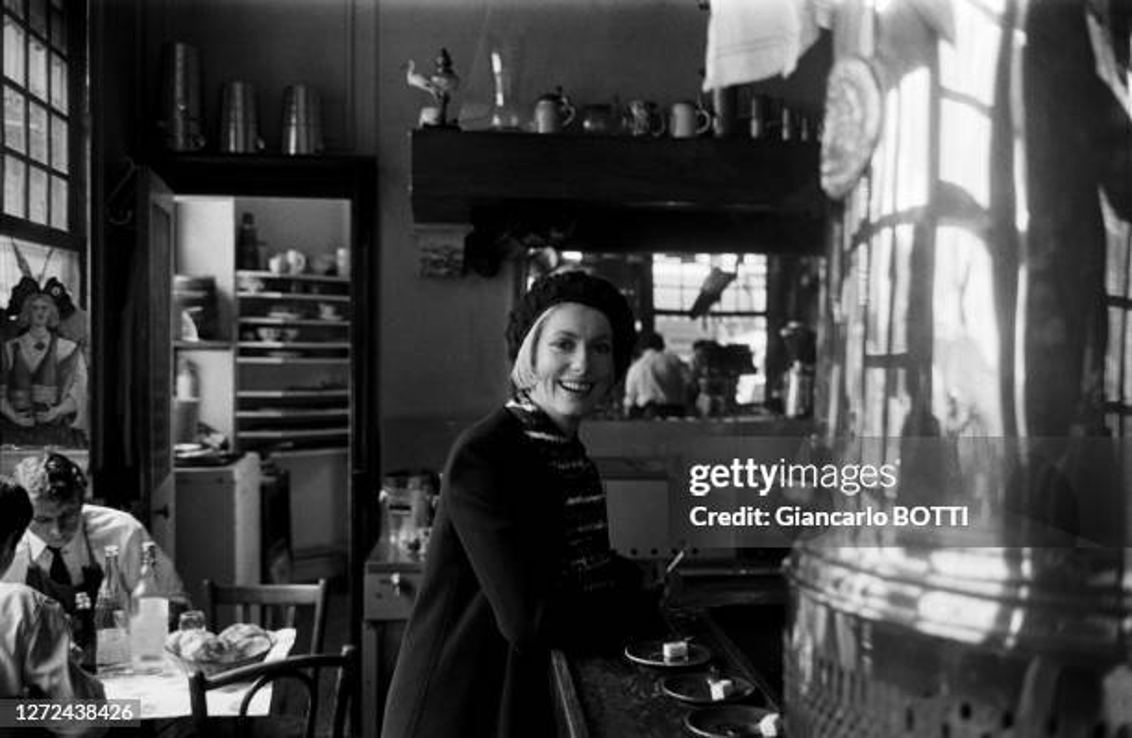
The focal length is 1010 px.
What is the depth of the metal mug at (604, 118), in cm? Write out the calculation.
Edges: (582, 119), (622, 119)
True span ≈ 11.3 cm
Apparent span = 622 - 582 = 40 px
Depth = focal length × true span / apparent span = 1010 × 11.3 / 40 = 285.3 cm
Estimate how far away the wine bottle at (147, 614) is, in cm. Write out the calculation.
Edges: (148, 541), (148, 671)
True span ≈ 22.8 cm
Apparent span = 671 - 541 = 130 px
Depth = focal length × true span / apparent span = 1010 × 22.8 / 130 = 177.1 cm
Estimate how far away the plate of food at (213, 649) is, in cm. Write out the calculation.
Edges: (166, 652), (275, 641)
True span ≈ 18.8 cm
Apparent span = √((275 - 166)² + (652 - 641)²) = 110 px
Depth = focal length × true span / apparent span = 1010 × 18.8 / 110 = 172.6 cm
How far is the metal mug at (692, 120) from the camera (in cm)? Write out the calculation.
Edges: (668, 120), (711, 120)
True span ≈ 11.6 cm
Apparent span = 711 - 668 = 43 px
Depth = focal length × true span / apparent span = 1010 × 11.6 / 43 = 272.5 cm
